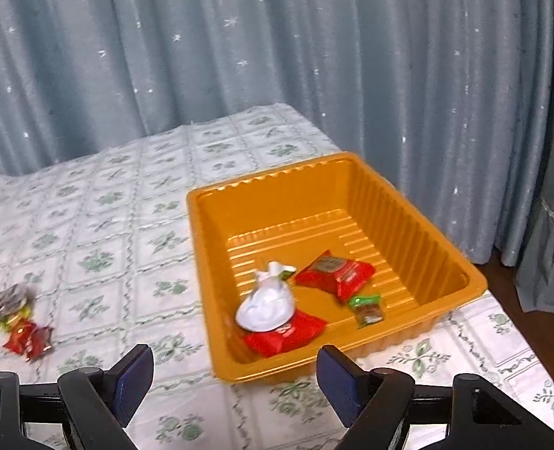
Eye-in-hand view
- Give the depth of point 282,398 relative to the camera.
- 28.5 cm
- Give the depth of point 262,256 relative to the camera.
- 43.5 cm
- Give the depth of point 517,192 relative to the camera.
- 121.4 cm
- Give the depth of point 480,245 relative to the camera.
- 135.8 cm
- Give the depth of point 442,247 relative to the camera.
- 31.3 cm
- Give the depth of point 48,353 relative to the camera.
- 34.6 cm
